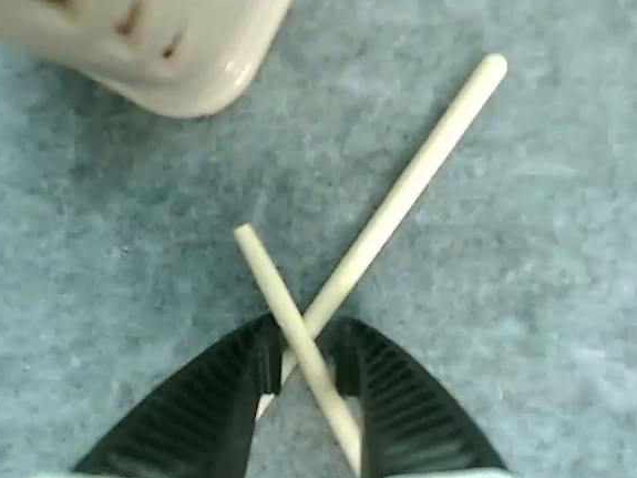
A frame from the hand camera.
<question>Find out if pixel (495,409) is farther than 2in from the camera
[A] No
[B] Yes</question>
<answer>[B]</answer>
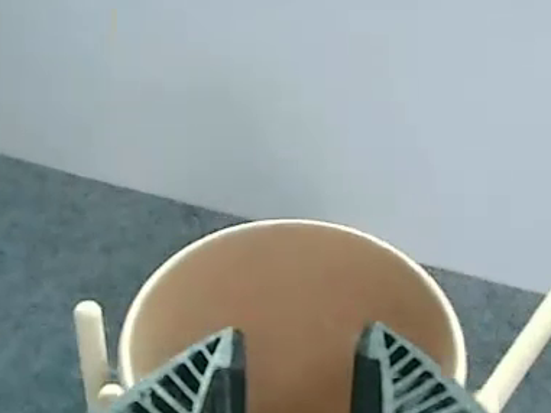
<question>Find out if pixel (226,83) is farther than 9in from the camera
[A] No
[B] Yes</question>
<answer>[B]</answer>
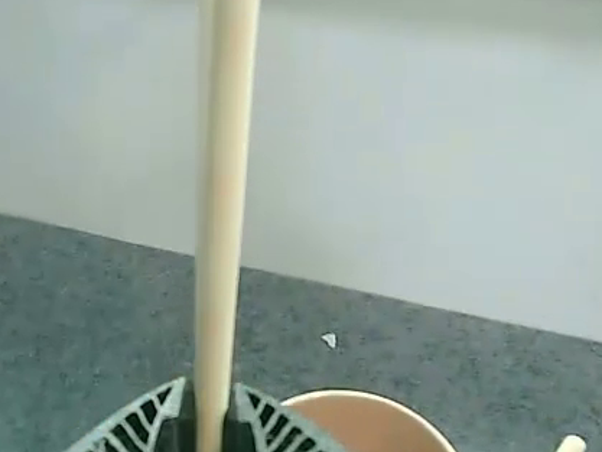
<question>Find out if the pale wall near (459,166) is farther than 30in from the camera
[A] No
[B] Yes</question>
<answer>[A]</answer>
